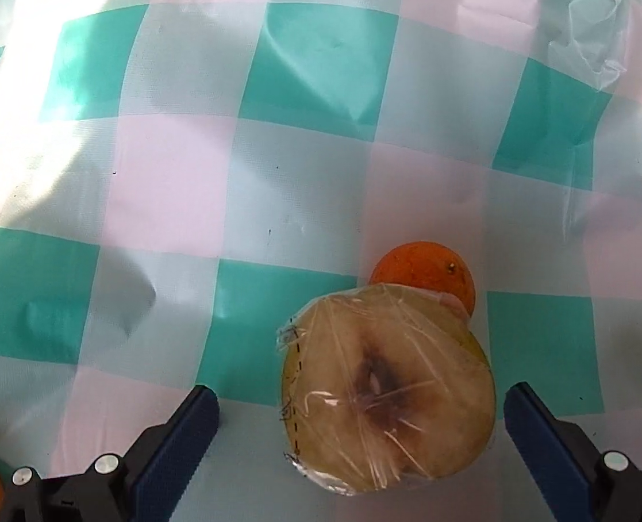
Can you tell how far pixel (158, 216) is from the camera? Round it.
14 cm
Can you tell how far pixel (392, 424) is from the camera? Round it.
9 cm
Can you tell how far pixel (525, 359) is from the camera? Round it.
12 cm
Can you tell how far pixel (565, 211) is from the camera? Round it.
14 cm
